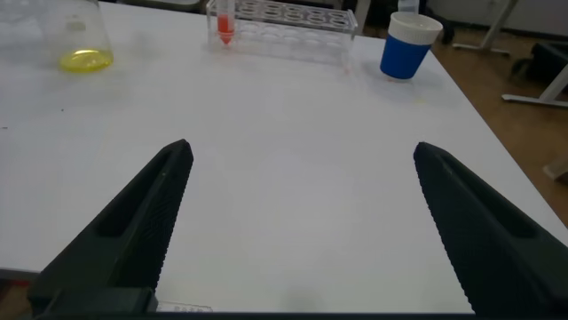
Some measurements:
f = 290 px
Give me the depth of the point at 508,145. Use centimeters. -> Approx. 166.2 cm.
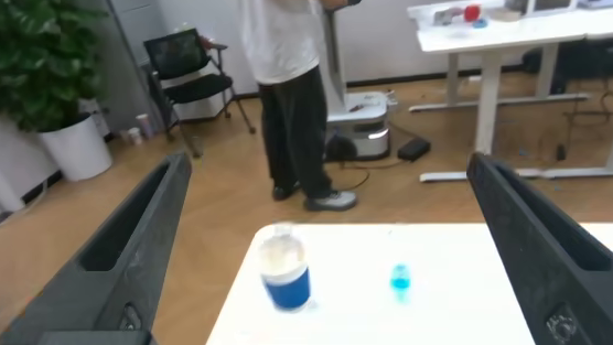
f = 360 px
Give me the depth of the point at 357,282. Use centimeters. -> Approx. 52.6 cm.
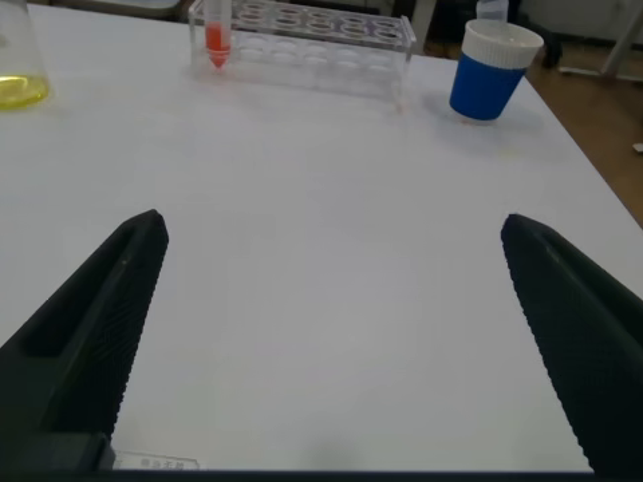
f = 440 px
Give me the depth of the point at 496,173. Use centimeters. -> Approx. 42.6 cm.
